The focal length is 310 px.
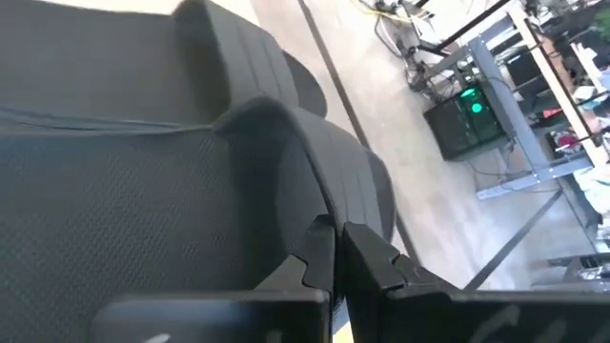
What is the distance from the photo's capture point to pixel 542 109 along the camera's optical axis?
2402 mm

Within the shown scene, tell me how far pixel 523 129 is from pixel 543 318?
2595mm

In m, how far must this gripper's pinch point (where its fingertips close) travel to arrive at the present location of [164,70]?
0.16

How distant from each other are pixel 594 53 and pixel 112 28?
3082mm

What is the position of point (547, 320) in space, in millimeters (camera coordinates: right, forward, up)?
(28, 35, -17)

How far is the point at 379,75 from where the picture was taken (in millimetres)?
2326

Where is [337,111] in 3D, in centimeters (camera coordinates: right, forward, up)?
(20.5, 191.0, 37.6)

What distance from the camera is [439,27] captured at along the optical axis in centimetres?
287.7

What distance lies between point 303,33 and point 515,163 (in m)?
1.88

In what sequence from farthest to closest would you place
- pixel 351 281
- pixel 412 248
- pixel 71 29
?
pixel 412 248 → pixel 71 29 → pixel 351 281

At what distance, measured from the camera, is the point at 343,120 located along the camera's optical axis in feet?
6.26

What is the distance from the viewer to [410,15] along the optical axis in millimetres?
2757

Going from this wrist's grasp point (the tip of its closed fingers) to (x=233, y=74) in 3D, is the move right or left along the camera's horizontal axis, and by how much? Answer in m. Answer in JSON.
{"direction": "left", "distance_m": 0.056}

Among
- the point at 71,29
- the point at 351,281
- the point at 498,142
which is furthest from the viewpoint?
the point at 498,142

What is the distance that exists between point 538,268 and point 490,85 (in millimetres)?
1697

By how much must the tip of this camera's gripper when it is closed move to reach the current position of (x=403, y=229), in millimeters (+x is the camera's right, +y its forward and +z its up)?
(589, 1754, -325)

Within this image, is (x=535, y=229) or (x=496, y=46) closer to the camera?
(x=496, y=46)

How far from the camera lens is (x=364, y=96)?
2123 millimetres

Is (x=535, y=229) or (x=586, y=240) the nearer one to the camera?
(x=535, y=229)

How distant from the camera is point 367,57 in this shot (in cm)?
233.0

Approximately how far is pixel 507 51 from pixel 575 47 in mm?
432

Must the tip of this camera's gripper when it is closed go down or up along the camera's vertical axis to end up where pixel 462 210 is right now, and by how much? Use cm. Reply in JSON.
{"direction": "down", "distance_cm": 26.6}

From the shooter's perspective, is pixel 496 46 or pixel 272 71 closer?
pixel 272 71

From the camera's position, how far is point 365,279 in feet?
0.23

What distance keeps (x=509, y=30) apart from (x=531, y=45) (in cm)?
32.9

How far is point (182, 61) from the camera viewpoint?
210 mm

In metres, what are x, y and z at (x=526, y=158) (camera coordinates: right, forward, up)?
(1.622, 2.228, 0.102)
